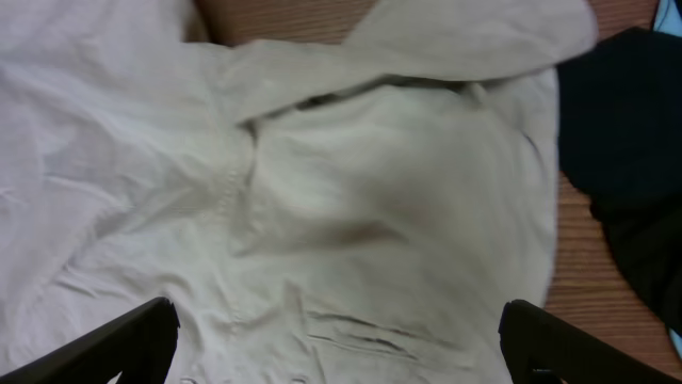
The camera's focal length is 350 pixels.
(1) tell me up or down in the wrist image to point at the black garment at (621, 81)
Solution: Head up to aim at the black garment at (621, 81).
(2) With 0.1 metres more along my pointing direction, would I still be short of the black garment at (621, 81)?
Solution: Yep
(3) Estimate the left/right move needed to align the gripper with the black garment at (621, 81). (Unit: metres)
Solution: Around 0.203 metres right.
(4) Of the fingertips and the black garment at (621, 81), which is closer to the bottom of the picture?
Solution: The fingertips are closer to the bottom edge than the black garment at (621, 81).
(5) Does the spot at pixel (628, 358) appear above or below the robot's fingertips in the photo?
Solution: The spot at pixel (628, 358) appears below the robot's fingertips in the photo.
